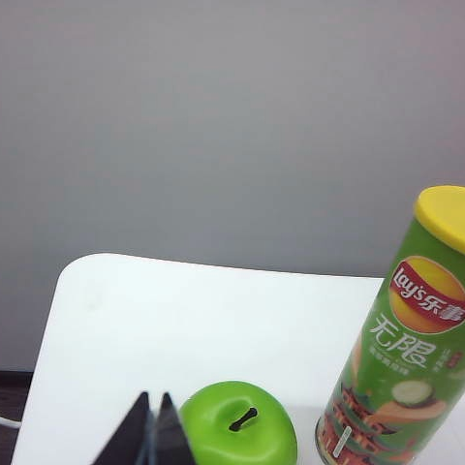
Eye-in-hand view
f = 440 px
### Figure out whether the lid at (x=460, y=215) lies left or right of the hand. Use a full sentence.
With respect to the fingers, the lid at (x=460, y=215) is located on the right.

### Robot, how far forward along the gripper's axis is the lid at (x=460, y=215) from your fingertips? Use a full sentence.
The along-axis distance from the fingertips to the lid at (x=460, y=215) works out to 0.138 m.

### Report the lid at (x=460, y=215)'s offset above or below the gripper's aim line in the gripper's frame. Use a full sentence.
The TCP, moving up or down in the gripper's own frame to center on the lid at (x=460, y=215), needs to go 0.022 m down.

